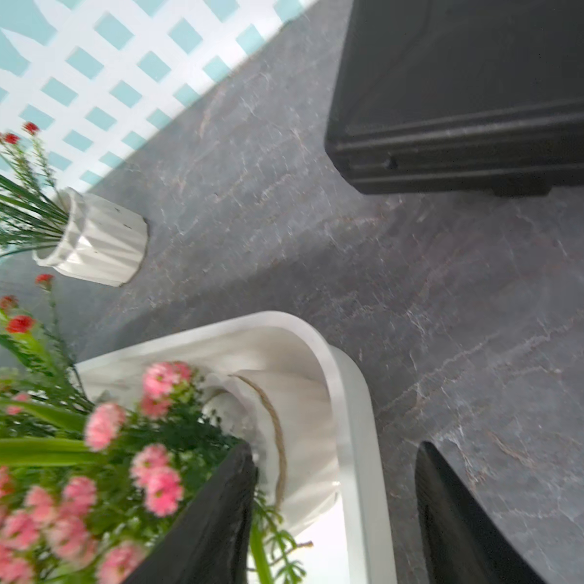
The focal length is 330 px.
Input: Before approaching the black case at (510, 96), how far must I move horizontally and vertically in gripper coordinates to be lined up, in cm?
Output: right: 8.2 centimeters, up: 9.3 centimeters
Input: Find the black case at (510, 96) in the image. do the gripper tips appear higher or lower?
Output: lower
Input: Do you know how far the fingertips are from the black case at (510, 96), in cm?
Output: approx 16.8 centimeters
